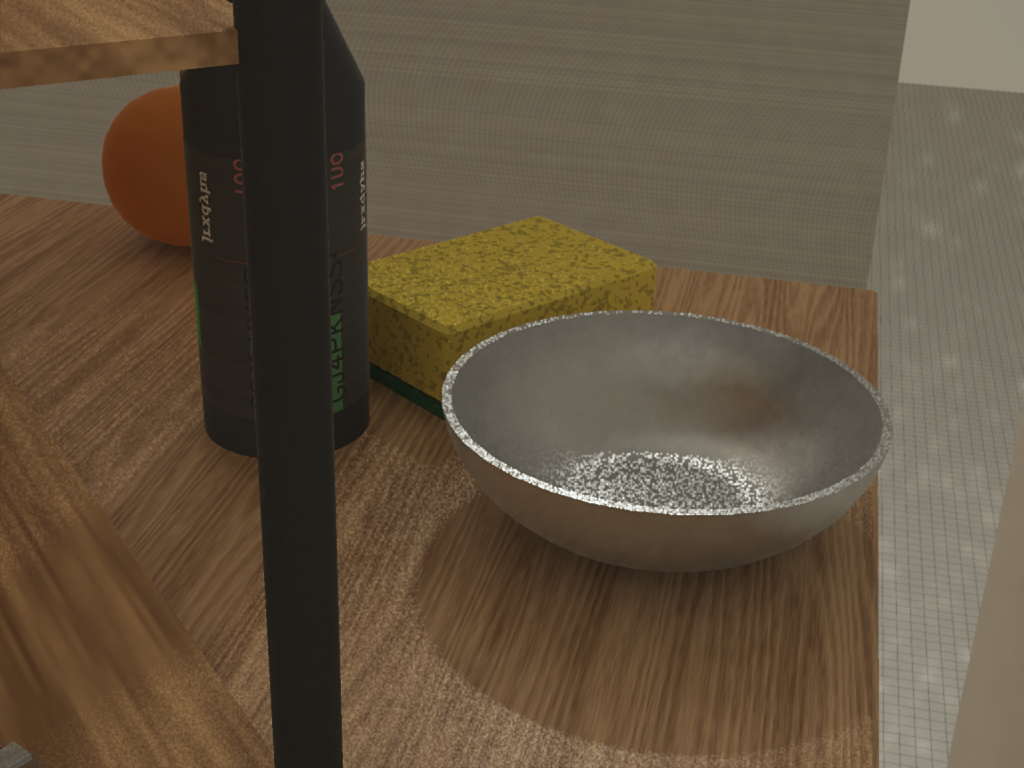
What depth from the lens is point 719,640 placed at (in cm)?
40.5

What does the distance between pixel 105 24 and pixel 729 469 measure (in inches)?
11.50

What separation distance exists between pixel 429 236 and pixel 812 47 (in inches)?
11.84

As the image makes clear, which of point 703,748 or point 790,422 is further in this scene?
point 790,422

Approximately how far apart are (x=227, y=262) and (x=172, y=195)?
0.599ft

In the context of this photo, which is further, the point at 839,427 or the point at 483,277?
the point at 483,277

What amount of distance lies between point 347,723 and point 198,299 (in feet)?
0.571

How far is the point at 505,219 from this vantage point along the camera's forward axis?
1017 mm

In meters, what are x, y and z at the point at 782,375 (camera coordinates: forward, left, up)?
(0.493, -0.094, 0.003)

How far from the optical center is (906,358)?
9.161 ft

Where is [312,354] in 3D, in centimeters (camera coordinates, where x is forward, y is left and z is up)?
(27.3, 3.8, 0.6)

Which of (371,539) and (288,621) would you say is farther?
(371,539)

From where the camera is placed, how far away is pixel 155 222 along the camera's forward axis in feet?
2.097

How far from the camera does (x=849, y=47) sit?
0.913 m

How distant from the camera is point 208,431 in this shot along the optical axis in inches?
19.79

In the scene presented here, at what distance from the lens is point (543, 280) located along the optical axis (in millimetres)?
546

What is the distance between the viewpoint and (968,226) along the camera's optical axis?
3.504 m
